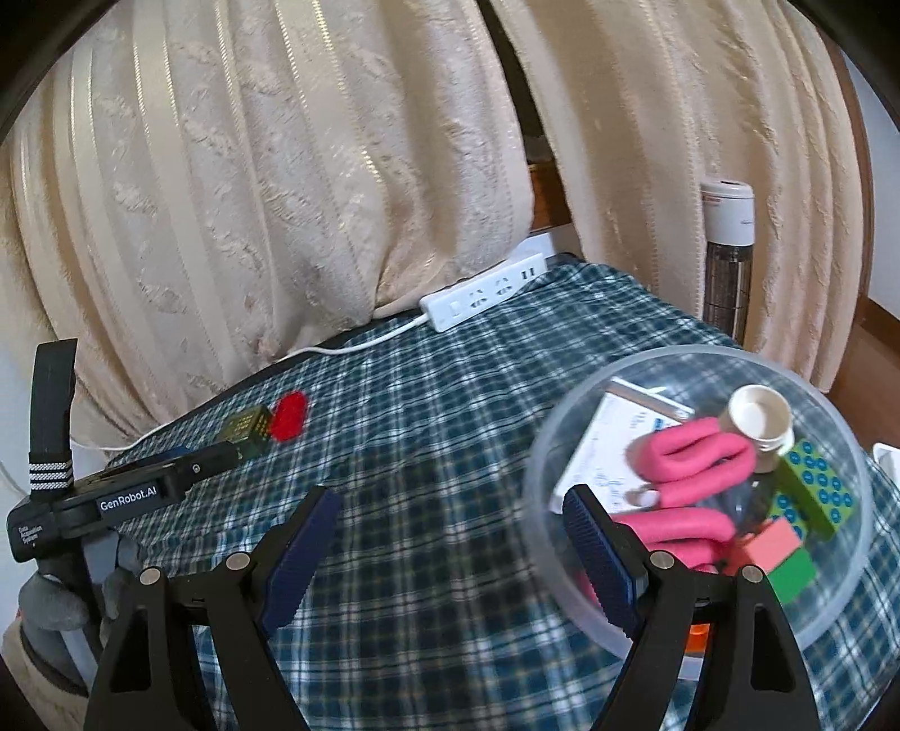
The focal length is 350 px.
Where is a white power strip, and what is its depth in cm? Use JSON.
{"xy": [448, 308], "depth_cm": 42.7}
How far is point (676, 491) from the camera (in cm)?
14.2
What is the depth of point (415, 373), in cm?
37.8
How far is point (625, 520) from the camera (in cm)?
13.8
